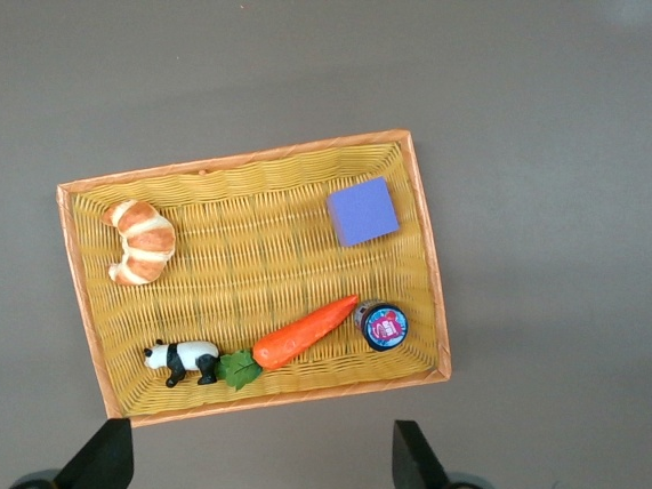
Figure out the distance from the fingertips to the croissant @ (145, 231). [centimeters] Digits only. 38.3
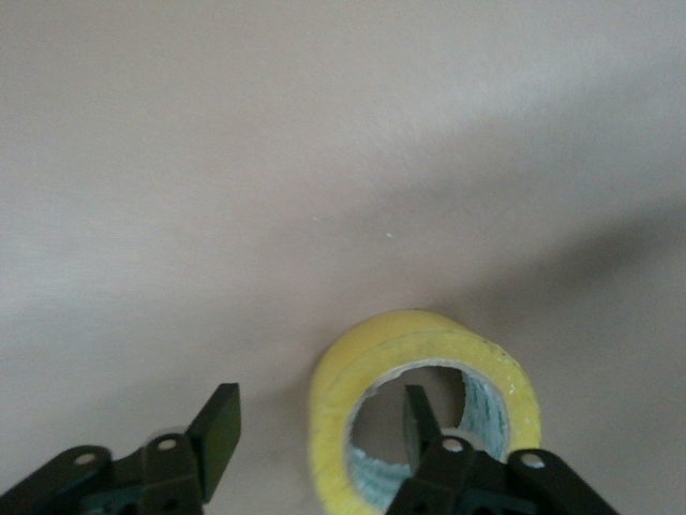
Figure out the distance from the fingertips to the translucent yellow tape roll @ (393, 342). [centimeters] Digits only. 4.5
